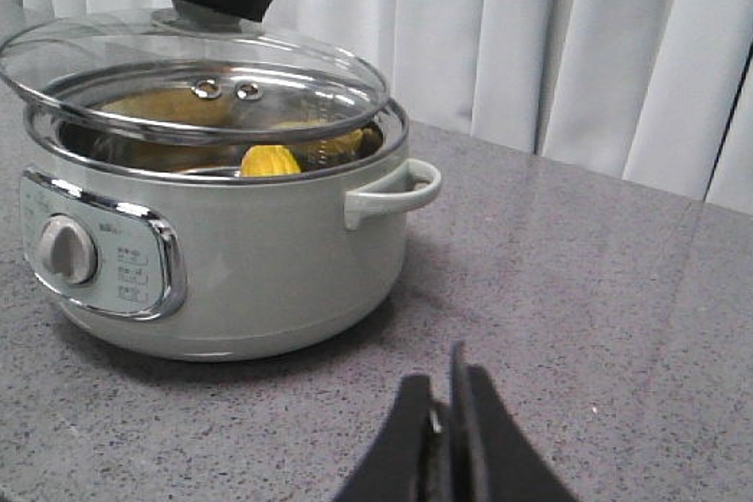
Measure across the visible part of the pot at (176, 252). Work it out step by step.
Actual size ≈ 22.5 cm
Edge pixels: (20, 208), (406, 154)
Size in the image = √((406 − 20)² + (208 − 154)²) = 390 px
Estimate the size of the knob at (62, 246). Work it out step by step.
Actual size ≈ 3.6 cm
Edge pixels: (44, 227), (91, 275)
Size in the image = √((91 − 44)² + (275 − 227)²) = 67 px
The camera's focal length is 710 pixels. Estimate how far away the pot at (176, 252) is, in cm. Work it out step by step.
Depth = focal length × actual size / size in the image = 710 × 22.5 / 390 = 41.0 cm
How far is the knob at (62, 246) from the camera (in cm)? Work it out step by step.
Depth = focal length × actual size / size in the image = 710 × 3.6 / 67 = 38.1 cm
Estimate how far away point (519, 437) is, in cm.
9.1
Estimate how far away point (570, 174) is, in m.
0.803
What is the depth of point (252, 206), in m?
0.379
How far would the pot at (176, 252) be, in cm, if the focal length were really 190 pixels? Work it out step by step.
Depth = focal length × actual size / size in the image = 190 × 22.5 / 390 = 11.0 cm
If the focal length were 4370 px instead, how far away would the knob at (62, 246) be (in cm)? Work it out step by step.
Depth = focal length × actual size / size in the image = 4370 × 3.6 / 67 = 234.8 cm
